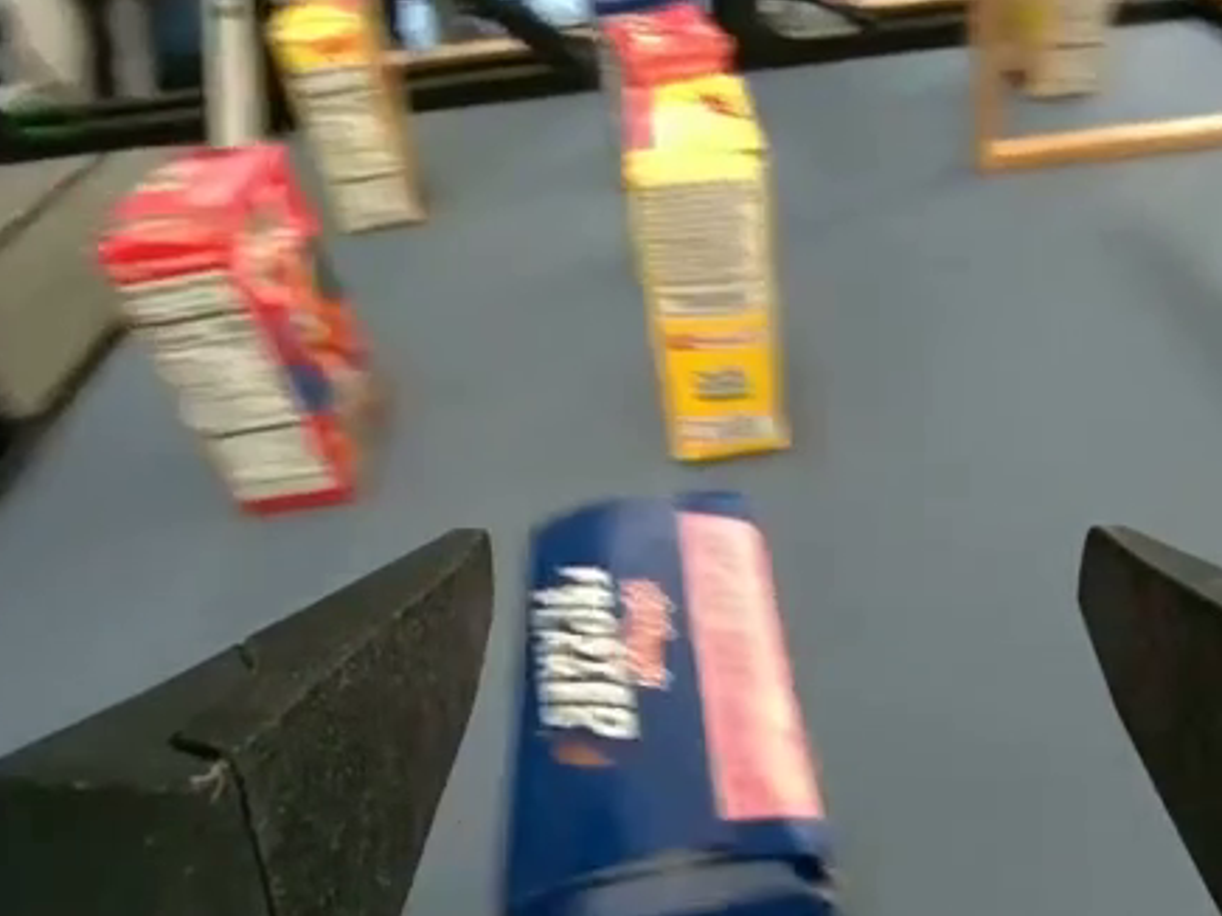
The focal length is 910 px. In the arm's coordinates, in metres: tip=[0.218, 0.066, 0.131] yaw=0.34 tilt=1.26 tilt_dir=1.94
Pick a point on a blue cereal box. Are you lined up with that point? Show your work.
Blue cereal box: pixel (667, 830)
Going straight down, the gripper lands at: (817, 691)
Offset right in the image ≈ -0.020 m
Offset up in the image ≈ -0.021 m
Image right, in the arm's axes = (cos(yaw), sin(yaw)) = (cos(0.34), sin(0.34)) = (0.943, 0.333)
Image up, in the arm's axes = (-sin(yaw), cos(yaw)) = (-0.333, 0.943)
Move = offset right × image right + offset up × image up = -0.020 × (0.943, 0.333) + (-0.021) × (-0.333, 0.943) = (-0.012, -0.026) m
Target = tip + move = (0.218, 0.066) + (-0.012, -0.026) = (0.206, 0.040) m
Distance to move = √((-0.012)² + (-0.026)²) = 0.029 m
Lined up (within 0.02 m)? 0.029 ≥ 0.02, so no
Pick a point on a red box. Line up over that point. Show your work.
Red box: pixel (237, 310)
Going straight down, the gripper lands at: (817, 691)
Offset right in the image ≈ -0.185 m
Offset up in the image ≈ 0.190 m
Image right, in the arm's axes = (cos(yaw), sin(yaw)) = (cos(0.34), sin(0.34)) = (0.943, 0.333)
Image up, in the arm's axes = (-sin(yaw), cos(yaw)) = (-0.333, 0.943)
Move = offset right × image right + offset up × image up = -0.185 × (0.943, 0.333) + 0.190 × (-0.333, 0.943) = (-0.238, 0.118) m
Target = tip + move = (0.218, 0.066) + (-0.238, 0.118) = (-0.020, 0.184) m
Distance to move = √((-0.238)² + 0.118²) = 0.266 m
Lined up already (within 0.02 m)? 0.266 ≥ 0.02, so no
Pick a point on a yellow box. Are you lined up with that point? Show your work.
Yellow box: pixel (692, 158)
Going straight down, the gripper lands at: (817, 691)
Offset right in the image ≈ -0.023 m
Offset up in the image ≈ 0.198 m
Image right, in the arm's axes = (cos(yaw), sin(yaw)) = (cos(0.34), sin(0.34)) = (0.943, 0.333)
Image up, in the arm's axes = (-sin(yaw), cos(yaw)) = (-0.333, 0.943)
Move = offset right × image right + offset up × image up = -0.023 × (0.943, 0.333) + 0.198 × (-0.333, 0.943) = (-0.088, 0.179) m
Target = tip + move = (0.218, 0.066) + (-0.088, 0.179) = (0.130, 0.245) m
Distance to move = √((-0.088)² + 0.179²) = 0.199 m
Lined up (within 0.02 m)? 0.199 ≥ 0.02, so no
